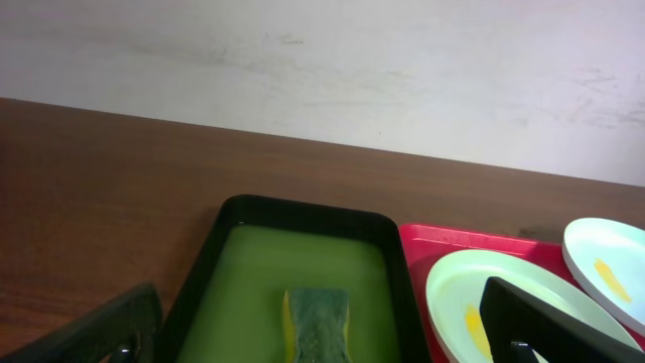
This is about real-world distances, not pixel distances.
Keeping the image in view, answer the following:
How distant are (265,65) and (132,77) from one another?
9.40 inches

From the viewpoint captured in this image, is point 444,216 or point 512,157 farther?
point 512,157

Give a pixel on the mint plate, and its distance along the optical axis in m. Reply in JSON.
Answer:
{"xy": [459, 292], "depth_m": 0.333}

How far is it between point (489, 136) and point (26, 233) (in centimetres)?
70.3

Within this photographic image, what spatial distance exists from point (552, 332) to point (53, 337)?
0.100m

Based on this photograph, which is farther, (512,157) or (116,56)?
(512,157)

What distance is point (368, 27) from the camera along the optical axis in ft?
1.773

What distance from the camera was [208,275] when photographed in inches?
11.60

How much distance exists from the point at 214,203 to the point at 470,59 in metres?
0.485

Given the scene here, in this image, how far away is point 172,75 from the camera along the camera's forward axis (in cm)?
57.4

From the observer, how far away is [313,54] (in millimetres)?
560

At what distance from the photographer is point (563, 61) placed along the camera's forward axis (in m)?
0.569

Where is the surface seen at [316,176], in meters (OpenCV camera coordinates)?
(-0.011, -0.008, 0.506)

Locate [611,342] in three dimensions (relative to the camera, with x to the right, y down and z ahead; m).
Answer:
(0.053, 0.030, 0.060)

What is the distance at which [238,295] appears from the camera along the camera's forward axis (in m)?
0.287

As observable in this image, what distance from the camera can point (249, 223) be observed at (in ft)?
1.209

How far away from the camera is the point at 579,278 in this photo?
1.169 ft

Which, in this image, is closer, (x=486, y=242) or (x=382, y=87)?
(x=486, y=242)
